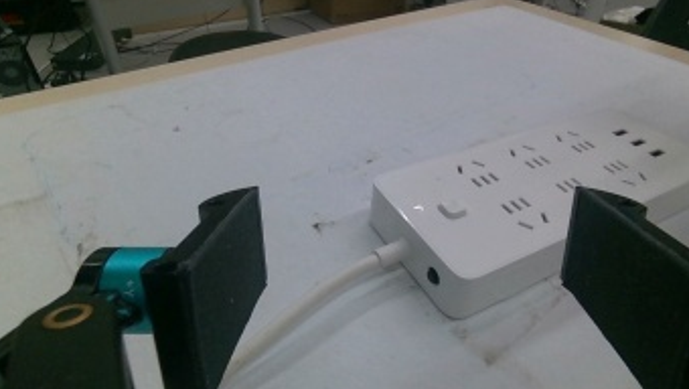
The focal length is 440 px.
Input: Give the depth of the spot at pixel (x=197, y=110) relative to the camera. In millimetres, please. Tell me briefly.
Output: Roughly 368 mm.
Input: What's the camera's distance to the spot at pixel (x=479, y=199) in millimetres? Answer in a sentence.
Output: I'd say 234 mm.
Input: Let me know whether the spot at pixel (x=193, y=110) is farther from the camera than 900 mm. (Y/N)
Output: N
